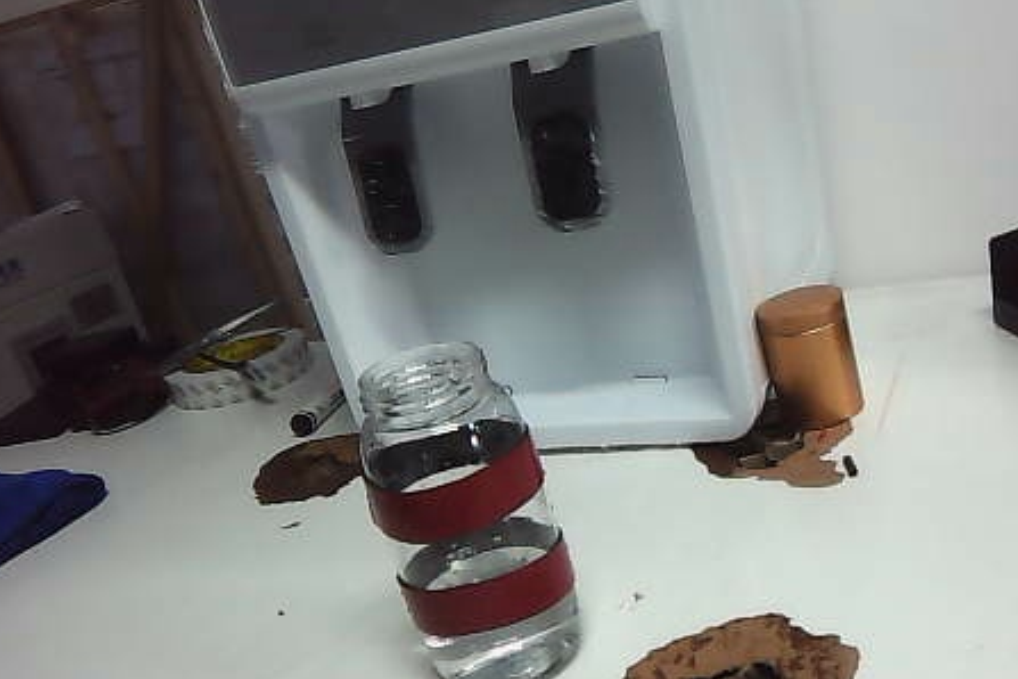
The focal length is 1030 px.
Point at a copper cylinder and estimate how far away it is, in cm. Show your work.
Position in the image: (798, 322)
Endpoints: (795, 291), (825, 426)
Size in the image = sqrt((825 - 795)^2 + (426 - 291)^2) = 138 px
Real size: about 7.4 cm
Distance from the camera = focal length * real size / size in the image = 1030 * 7.4 / 138 = 55.2 cm
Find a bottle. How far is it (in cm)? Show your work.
Position in the image: (449, 459)
Endpoints: (400, 544), (543, 493)
Size in the image = sqrt((543 - 400)^2 + (544 - 493)^2) = 152 px
Real size: about 5.6 cm
Distance from the camera = focal length * real size / size in the image = 1030 * 5.6 / 152 = 37.9 cm
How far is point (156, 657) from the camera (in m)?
0.487
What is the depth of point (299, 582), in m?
0.521
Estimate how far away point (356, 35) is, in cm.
50.4
